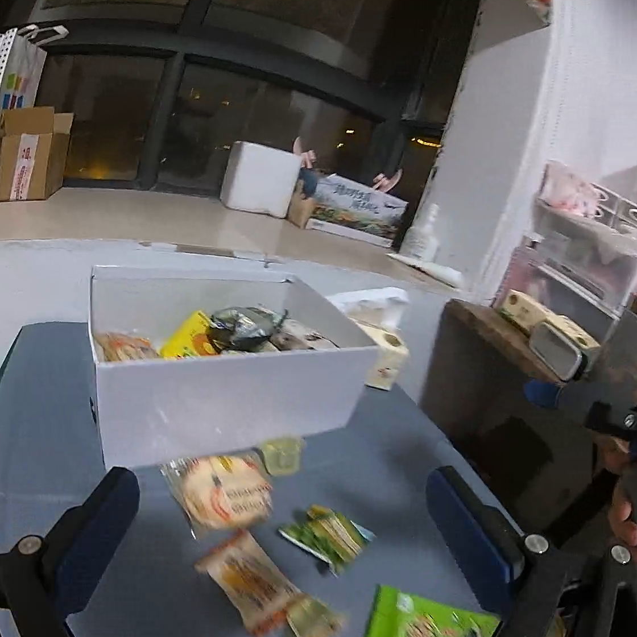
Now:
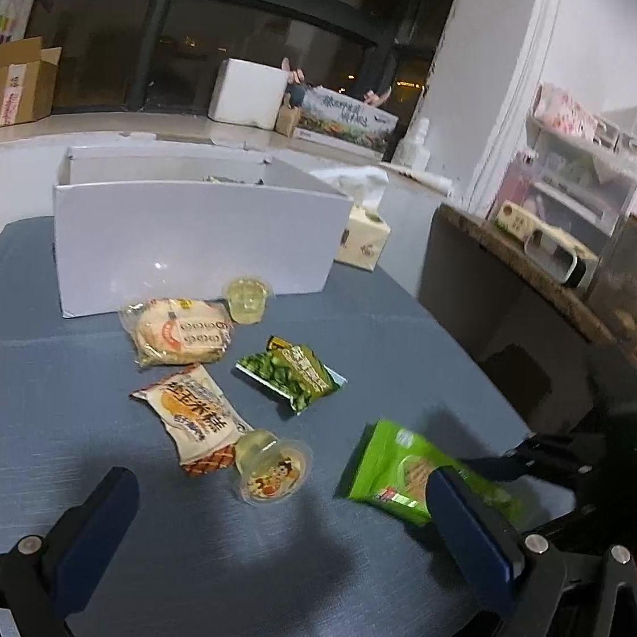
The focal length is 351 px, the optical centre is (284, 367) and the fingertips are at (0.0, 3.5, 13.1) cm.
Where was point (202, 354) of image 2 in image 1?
[249, 520]
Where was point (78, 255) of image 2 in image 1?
[121, 419]
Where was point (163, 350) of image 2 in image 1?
[213, 519]
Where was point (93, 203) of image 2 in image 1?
[137, 381]
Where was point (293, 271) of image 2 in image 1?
[320, 414]
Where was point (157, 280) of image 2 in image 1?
[196, 436]
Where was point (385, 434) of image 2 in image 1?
[388, 600]
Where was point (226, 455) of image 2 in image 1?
[281, 616]
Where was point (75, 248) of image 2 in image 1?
[118, 418]
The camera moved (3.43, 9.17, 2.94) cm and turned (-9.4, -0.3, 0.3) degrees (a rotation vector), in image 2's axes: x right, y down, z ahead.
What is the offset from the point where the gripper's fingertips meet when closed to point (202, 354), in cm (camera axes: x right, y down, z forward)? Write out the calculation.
In image 1: (249, 520)
Lens distortion: too large to triangulate
Estimated depth: about 25.9 cm
Right of the camera: about -6.2 cm
Down from the camera: about -1.1 cm
From the fingertips = (right, down, depth) - fingertips = (-6.2, -1.1, 25.9) - (0.0, 3.5, 13.1) = (-6.2, -4.6, 12.8) cm
Between the fingers? no
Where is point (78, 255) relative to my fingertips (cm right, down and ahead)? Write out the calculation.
In image 1: (121, 419)
Lens distortion: too large to triangulate
Estimated depth: about 23.2 cm
Right of the camera: about -16.3 cm
Down from the camera: about -8.9 cm
From the fingertips = (right, down, depth) - fingertips = (-16.3, -8.9, 23.2) - (0.0, 3.5, 13.1) = (-16.3, -12.4, 10.1) cm
Between the fingers? no
